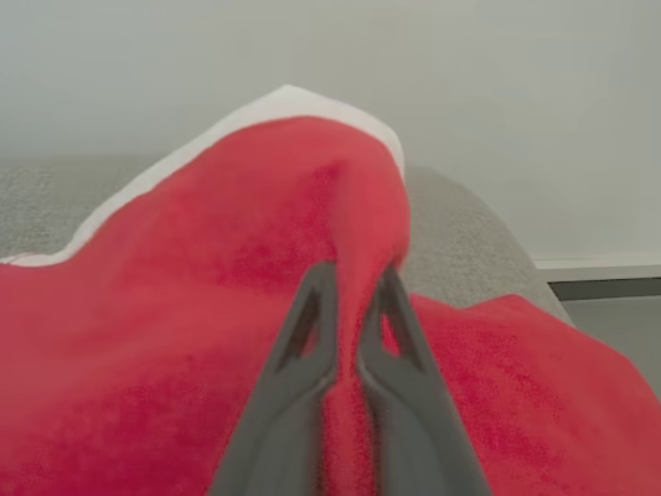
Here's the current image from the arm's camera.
(1) how far away is the point at (538, 110) from the camera in this shot
Tell me briefly.
Solution: Roughly 567 millimeters from the viewpoint.
(2) Is the point at (572, 86) in front of the point at (99, 22), as seen from the camera? Return a boolean.
Solution: False
(3) What distance separates the point at (538, 110) from the point at (473, 164)? Tell me briefly.
Solution: 81 millimeters or so.
(4) How far off is the point at (412, 86) from whoever took this picture? Answer in a sentence.
Solution: It's about 526 millimeters away.
(5) What's the camera depth reading for the point at (396, 96)? Tell me briefly.
Solution: 532 millimeters or so.
(6) How far away does the point at (509, 83) sit from the point where this was shot? Tell me briefly.
Solution: About 538 millimeters.
(7) What's the depth to the point at (473, 164)? Tell me briefly.
Solution: 601 millimeters or so.
